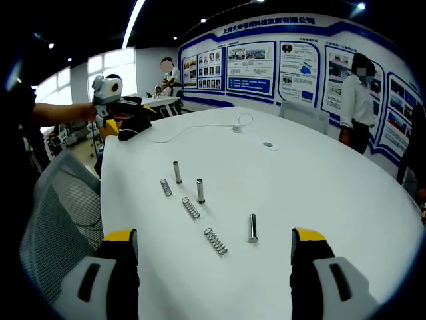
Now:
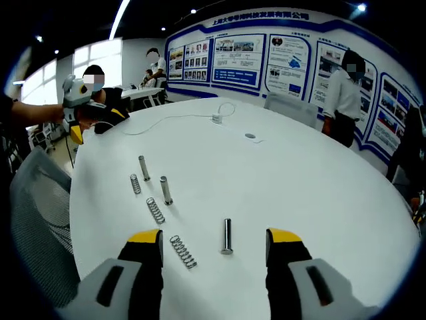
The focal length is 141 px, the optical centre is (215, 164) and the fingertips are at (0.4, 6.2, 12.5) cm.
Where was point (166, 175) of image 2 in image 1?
[201, 178]
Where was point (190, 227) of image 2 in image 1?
[220, 221]
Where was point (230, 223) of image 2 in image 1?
[255, 217]
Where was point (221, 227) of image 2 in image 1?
[247, 221]
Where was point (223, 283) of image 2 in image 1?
[250, 266]
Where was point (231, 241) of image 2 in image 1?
[256, 232]
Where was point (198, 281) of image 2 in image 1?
[229, 266]
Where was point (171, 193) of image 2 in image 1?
[203, 194]
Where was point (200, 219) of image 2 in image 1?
[229, 215]
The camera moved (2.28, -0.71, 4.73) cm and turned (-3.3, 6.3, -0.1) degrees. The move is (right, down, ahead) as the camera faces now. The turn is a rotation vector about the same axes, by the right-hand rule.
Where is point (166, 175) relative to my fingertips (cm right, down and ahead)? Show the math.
Same point in image 1: (201, 178)
Lens distortion: too large to triangulate
Depth by eye: about 29.8 cm
Right of the camera: about -10.8 cm
Down from the camera: about 2.4 cm
From the fingertips = (right, down, depth) - fingertips = (-10.8, 2.4, 29.8) - (0.4, 6.2, 12.5) = (-11.2, -3.8, 17.3) cm
Would closing now pinch that exact spot? no
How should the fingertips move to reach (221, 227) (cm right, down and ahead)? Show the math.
Same point in image 1: (247, 221)
Lens distortion: small
Corrected for the turn = (247, 221) rotated by (3.3, -6.3, 0.1) degrees = (230, 211)
Shift in y = 211 - 227 = -16 px
Pixels from centre = 211 - 164 = 47 px
Depth = (focal length * move down - pixels from centre * move ahead) / shift = (141 * (-0.71) - 47 * 4.73) / (-16) = (-100.11 - 222.31) / (-16) = -322.42 / (-16) = 20.2 cm
Right of the camera: about 0.9 cm
Down from the camera: about 9.7 cm
From the fingertips = (right, down, depth) - fingertips = (0.9, 9.7, 20.2) - (0.4, 6.2, 12.5) = (0.5, 3.5, 7.7) cm
Would closing now pinch that exact spot? no
